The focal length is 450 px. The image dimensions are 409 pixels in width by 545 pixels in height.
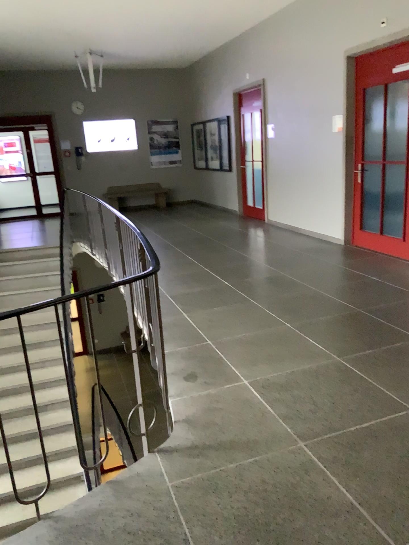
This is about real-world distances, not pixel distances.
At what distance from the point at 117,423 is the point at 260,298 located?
96.5 inches

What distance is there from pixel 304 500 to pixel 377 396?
3.08 feet

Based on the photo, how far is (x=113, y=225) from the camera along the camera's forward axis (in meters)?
4.78

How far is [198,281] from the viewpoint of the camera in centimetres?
499

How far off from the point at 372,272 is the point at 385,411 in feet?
8.72

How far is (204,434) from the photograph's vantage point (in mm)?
2371

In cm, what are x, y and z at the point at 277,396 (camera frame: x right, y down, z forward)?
(43, 77, 268)

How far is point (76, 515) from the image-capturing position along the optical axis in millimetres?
1897

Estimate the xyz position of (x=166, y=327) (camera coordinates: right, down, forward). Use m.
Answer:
(-0.32, 0.52, 3.81)

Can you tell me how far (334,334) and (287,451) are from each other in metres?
1.44

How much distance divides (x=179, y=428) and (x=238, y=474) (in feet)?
1.59

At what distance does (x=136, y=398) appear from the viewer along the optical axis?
7.44ft

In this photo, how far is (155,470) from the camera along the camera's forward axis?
2.12m

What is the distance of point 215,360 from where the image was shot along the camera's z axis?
3.20 m

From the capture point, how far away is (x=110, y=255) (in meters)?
4.48

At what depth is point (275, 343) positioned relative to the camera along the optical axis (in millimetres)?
3387

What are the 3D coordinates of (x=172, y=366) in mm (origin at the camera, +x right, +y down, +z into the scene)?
(-217, 696, 3158)

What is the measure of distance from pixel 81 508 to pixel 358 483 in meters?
1.19
